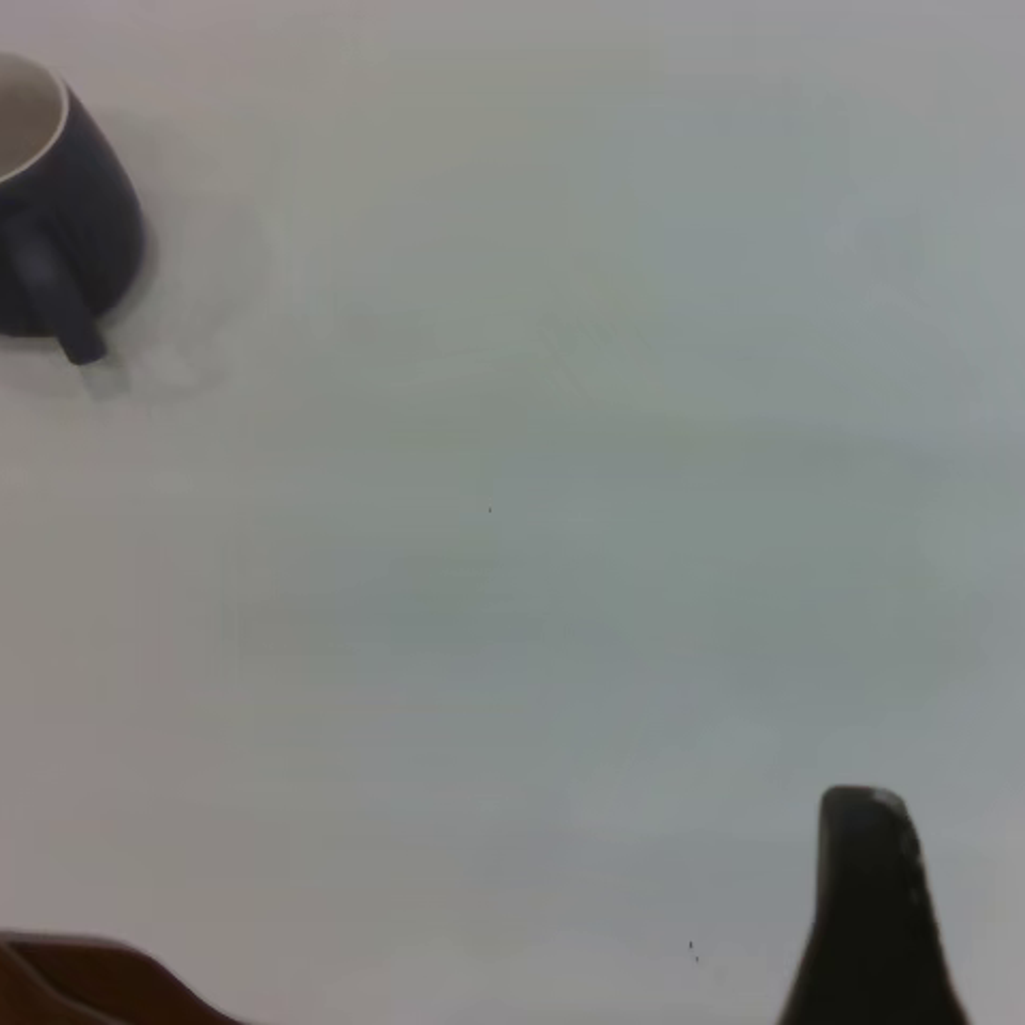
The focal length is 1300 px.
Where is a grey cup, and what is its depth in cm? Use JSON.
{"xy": [50, 203], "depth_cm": 51.3}
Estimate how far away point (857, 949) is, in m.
0.096
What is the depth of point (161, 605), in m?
0.513
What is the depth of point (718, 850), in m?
0.470
